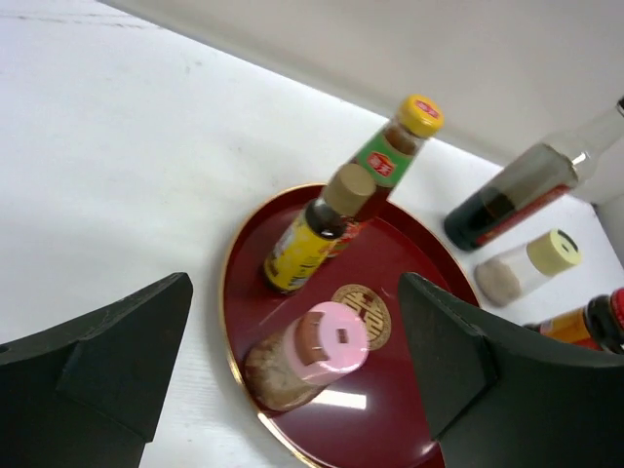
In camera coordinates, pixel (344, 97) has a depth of 59.1 cm.
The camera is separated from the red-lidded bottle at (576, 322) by 39.3 cm.
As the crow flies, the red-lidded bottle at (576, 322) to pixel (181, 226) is 41.4 cm.
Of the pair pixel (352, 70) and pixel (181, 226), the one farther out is pixel (352, 70).
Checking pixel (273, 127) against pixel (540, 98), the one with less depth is pixel (273, 127).
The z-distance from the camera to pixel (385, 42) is 53.8 cm.
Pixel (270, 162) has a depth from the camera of 45.1 cm.
